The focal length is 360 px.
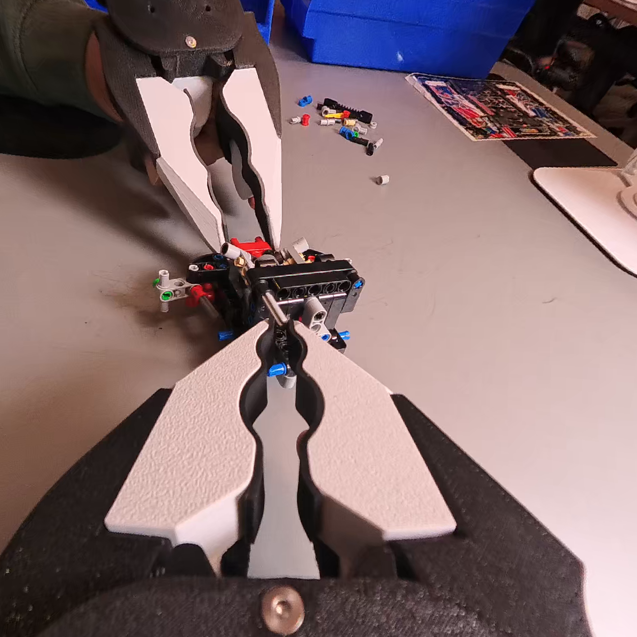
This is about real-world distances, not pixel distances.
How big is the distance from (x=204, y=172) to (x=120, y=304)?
0.292 feet

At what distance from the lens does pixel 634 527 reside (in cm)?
18.6

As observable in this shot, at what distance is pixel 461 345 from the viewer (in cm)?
24.1

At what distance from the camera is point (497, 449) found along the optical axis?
0.648 ft

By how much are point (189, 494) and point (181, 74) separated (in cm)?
23.6

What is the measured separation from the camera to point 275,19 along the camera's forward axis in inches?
23.57

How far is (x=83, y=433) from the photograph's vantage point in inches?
6.02

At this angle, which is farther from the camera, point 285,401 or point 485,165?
point 485,165

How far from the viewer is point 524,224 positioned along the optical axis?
0.355 m

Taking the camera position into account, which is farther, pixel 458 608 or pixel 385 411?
pixel 385 411

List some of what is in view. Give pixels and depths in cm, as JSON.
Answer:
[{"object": "thin grey axle", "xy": [273, 307], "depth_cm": 14.7}, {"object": "chassis", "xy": [292, 288], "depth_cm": 15.9}, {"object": "instruction booklet", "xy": [498, 111], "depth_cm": 52.4}]

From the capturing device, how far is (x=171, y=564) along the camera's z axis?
0.053 m

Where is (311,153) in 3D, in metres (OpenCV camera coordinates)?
(-0.009, -0.152, 0.361)

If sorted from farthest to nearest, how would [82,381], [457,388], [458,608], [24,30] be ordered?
[24,30]
[457,388]
[82,381]
[458,608]

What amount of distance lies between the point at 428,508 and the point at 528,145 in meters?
0.516

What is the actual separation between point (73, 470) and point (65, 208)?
0.797 feet

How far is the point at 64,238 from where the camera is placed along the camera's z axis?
0.746ft

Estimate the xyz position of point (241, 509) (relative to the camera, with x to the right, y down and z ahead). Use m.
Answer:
(-0.015, 0.037, 0.065)
